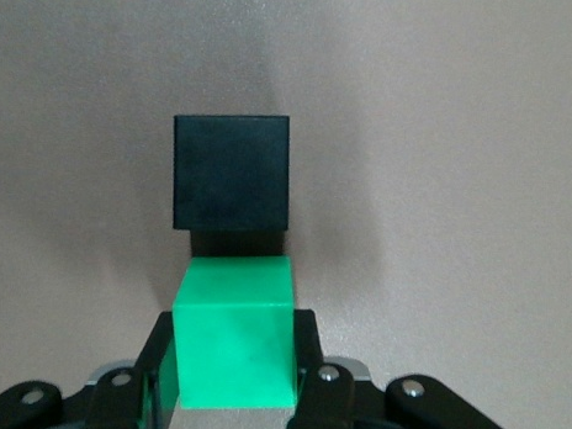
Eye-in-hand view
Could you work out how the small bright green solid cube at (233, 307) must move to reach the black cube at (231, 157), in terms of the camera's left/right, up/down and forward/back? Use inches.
left: 0.0, up: 1.7, forward: 0.1
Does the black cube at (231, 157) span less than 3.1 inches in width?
Yes.
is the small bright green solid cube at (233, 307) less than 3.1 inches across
Yes.
